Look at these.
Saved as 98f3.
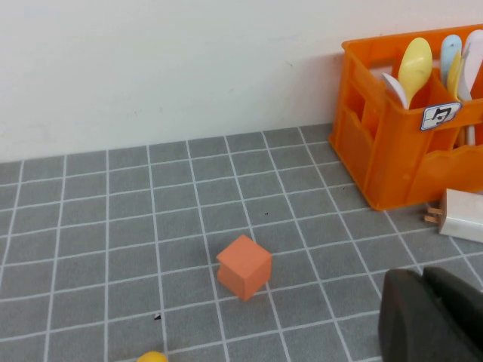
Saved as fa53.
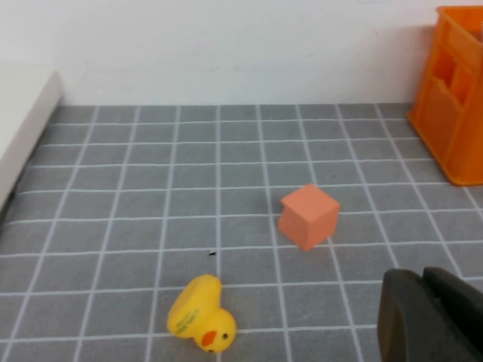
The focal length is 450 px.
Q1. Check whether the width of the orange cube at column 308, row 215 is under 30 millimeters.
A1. no

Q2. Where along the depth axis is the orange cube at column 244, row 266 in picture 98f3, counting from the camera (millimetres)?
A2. 413 millimeters

